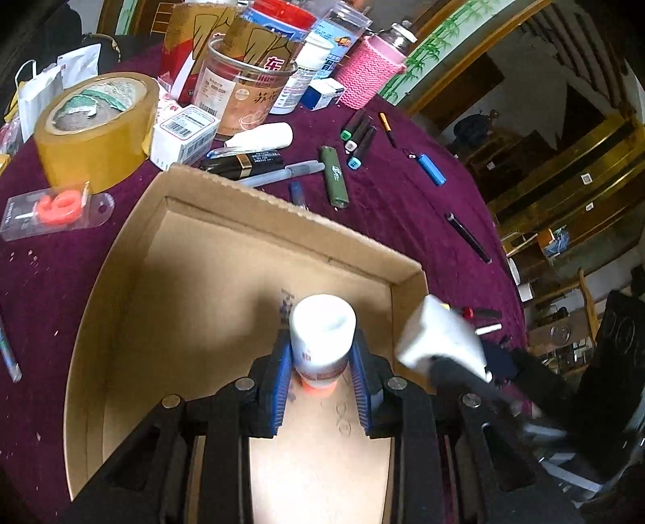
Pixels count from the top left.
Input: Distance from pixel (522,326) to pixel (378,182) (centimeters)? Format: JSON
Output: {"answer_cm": 47.5}
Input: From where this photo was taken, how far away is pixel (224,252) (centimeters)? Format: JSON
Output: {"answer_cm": 15.3}
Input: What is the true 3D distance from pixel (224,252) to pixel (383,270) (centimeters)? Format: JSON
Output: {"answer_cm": 11.9}
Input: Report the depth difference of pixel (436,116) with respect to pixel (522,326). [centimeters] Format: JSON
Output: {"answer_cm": 331.7}
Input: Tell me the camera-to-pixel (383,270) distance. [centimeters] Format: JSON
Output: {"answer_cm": 19.0}
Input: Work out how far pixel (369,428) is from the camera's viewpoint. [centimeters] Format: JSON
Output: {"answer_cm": 6.6}
